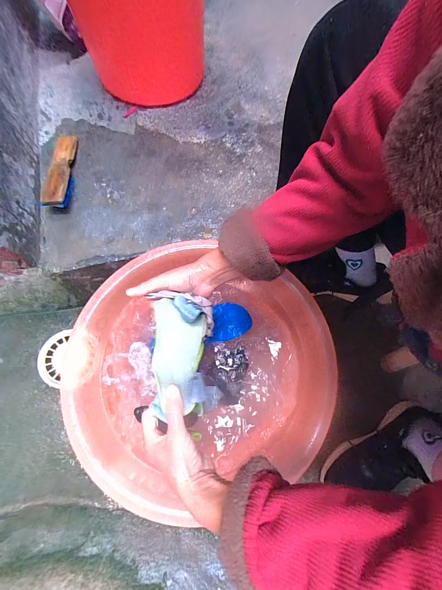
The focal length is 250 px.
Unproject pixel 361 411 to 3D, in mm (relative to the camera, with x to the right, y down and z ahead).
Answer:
(329, 271, 550)

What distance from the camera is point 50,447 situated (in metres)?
0.505

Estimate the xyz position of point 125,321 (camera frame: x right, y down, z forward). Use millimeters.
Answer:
(-191, 54, 519)

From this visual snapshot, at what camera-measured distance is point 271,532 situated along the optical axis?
0.215m

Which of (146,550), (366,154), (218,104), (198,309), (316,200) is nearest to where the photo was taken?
(366,154)

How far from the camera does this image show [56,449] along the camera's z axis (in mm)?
504

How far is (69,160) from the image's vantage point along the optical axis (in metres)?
0.571

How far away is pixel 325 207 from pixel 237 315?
0.308 m

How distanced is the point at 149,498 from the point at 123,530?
15.7 centimetres

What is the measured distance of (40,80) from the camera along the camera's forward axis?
696 millimetres

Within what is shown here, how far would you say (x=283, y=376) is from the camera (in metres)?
0.475

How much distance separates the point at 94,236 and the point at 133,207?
101 mm

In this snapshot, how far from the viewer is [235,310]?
21.79 inches

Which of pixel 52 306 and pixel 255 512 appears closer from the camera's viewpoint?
pixel 255 512

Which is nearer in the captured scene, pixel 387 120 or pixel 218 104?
pixel 387 120

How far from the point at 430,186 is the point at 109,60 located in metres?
1.091

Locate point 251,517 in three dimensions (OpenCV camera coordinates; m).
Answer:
(0.030, 0.210, 0.228)

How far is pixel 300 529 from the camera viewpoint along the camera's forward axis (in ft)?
0.672

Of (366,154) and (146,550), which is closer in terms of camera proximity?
(366,154)

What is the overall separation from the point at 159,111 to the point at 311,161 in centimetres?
55.9

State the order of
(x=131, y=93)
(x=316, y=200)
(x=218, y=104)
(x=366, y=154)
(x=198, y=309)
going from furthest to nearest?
(x=131, y=93) > (x=218, y=104) > (x=198, y=309) > (x=316, y=200) > (x=366, y=154)

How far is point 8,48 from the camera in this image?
597 millimetres

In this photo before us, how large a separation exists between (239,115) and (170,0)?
0.255 meters
